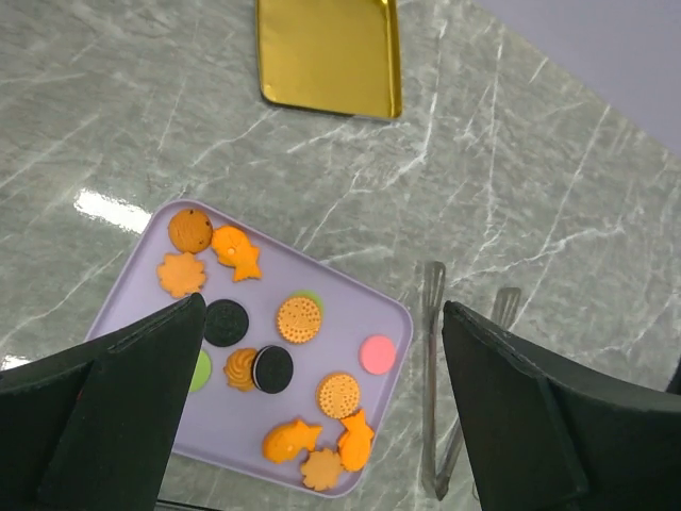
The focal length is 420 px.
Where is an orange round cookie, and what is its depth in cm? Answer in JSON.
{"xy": [299, 316], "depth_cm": 42.7}
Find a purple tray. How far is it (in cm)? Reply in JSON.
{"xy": [226, 423], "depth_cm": 40.6}
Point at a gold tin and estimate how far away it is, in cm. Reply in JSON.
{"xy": [327, 52], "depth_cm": 48.8}
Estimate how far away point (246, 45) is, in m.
0.451
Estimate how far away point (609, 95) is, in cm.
67.7
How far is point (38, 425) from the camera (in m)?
0.068
